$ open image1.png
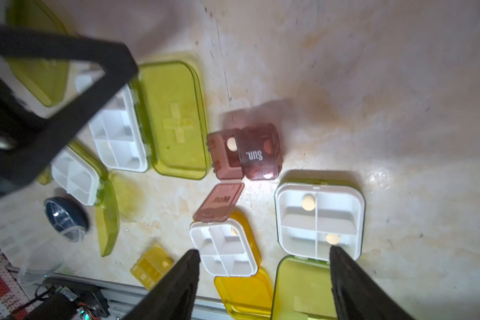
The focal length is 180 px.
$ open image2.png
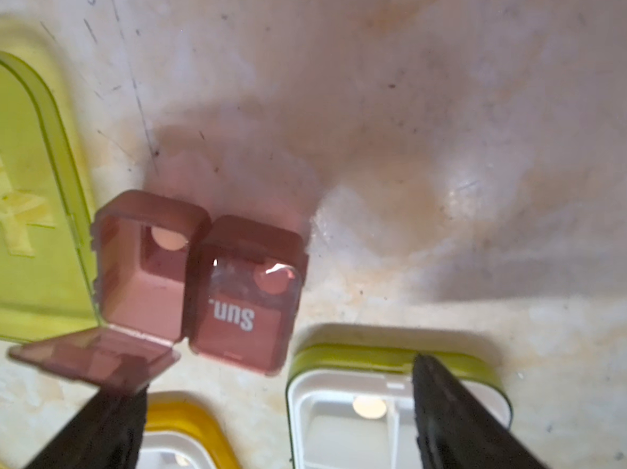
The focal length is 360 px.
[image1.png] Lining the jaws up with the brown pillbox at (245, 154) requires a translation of 1.4 cm left and 2.9 cm up.
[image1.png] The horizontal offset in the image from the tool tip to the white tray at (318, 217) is 4.6 cm right.
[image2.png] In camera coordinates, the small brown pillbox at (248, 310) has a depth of 9.6 cm.
